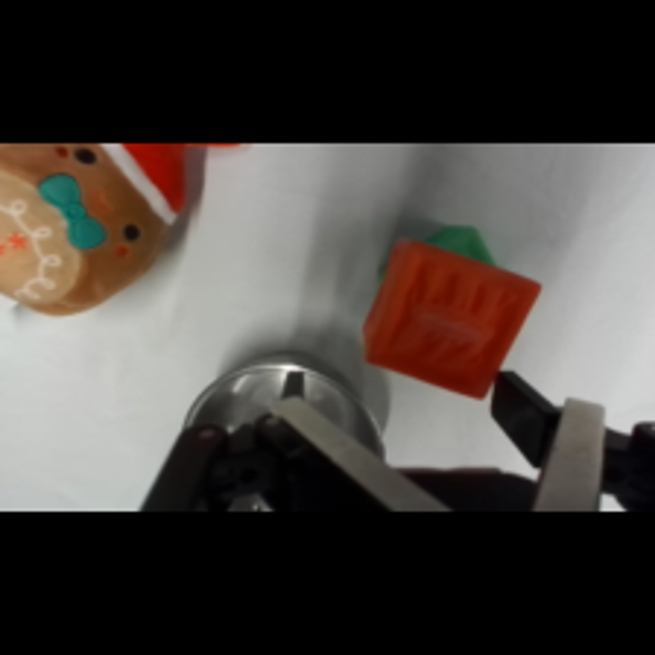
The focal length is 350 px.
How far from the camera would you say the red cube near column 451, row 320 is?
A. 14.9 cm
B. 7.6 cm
A
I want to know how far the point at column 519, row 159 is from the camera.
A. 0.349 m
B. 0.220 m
B
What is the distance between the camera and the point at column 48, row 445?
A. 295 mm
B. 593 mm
A
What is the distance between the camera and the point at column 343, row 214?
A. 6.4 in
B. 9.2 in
B
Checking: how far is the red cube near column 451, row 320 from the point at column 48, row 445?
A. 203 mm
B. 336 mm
B
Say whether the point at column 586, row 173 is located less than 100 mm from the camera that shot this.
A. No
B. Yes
A
